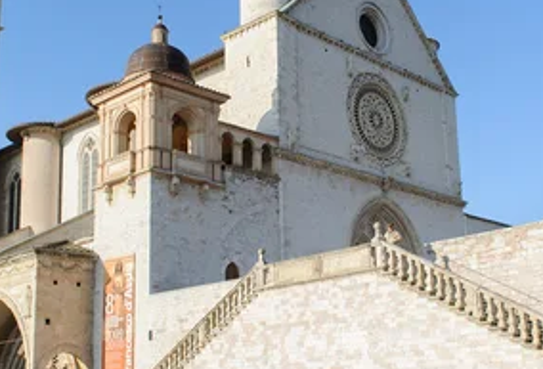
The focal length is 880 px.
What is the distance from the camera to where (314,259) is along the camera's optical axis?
710 inches

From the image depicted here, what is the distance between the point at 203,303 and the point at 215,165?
185 inches

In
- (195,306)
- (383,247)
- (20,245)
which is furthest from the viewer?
(20,245)

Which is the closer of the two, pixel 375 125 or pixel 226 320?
pixel 226 320

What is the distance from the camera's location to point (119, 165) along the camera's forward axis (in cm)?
2372

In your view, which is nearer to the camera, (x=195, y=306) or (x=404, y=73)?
(x=195, y=306)

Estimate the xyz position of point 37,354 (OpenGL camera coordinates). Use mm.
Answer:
(-5782, -4189, -22077)

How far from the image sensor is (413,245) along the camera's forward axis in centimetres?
3008

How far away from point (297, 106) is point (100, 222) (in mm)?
7167

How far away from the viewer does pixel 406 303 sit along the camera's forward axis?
1594 centimetres

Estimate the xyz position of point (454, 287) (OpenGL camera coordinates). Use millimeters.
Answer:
(3158, -1778, -15238)

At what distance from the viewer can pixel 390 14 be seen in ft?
105

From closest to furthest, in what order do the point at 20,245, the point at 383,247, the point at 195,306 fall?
the point at 383,247 < the point at 195,306 < the point at 20,245

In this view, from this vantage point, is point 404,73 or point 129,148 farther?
point 404,73

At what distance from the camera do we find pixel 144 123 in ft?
76.0

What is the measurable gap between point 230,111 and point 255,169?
330 centimetres

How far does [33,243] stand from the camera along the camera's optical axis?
94.0 feet

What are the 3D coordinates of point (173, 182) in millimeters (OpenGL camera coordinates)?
(-2576, 59, -23085)

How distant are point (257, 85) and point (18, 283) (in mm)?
9357

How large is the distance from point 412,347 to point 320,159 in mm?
12446

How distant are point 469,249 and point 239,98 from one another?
10.8 metres

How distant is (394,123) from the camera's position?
31.0m

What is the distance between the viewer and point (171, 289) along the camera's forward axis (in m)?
22.6
